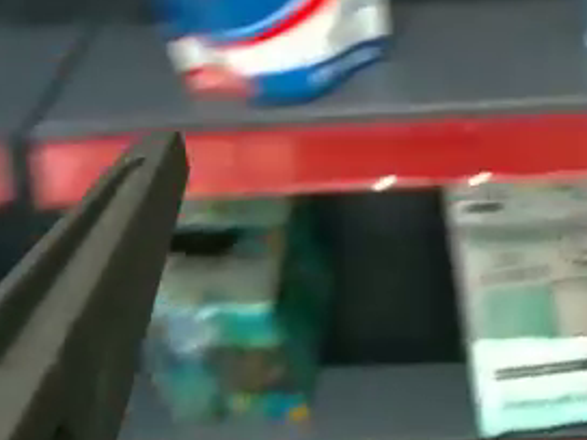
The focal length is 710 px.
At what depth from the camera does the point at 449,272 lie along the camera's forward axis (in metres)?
0.803

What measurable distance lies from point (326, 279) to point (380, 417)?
166 mm

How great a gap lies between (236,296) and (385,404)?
0.695ft

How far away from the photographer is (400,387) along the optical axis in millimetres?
712

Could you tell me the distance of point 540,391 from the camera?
0.643 m

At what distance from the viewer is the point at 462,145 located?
40.5 cm

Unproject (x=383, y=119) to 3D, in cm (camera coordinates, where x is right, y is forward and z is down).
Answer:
(5.3, 40.9, -5.9)

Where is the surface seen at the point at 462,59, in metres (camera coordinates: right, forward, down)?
(0.108, 0.437, -0.103)

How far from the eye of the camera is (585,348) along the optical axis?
0.648m

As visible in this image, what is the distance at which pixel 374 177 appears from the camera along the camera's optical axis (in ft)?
1.380

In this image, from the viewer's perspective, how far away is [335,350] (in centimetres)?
75.6

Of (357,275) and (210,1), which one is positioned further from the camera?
(357,275)

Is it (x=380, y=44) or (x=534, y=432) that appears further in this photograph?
(x=534, y=432)

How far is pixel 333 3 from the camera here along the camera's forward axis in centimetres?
41.0

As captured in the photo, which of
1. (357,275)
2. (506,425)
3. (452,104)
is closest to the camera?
(452,104)

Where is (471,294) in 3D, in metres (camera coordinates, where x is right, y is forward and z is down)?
(0.174, 0.674, 0.073)

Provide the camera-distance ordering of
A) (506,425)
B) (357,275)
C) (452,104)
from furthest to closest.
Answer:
(357,275)
(506,425)
(452,104)

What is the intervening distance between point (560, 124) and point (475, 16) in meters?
0.123

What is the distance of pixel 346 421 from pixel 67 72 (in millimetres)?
411

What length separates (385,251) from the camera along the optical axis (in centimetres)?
83.5

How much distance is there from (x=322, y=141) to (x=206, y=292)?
0.748ft

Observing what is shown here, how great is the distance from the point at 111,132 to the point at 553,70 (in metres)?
0.271
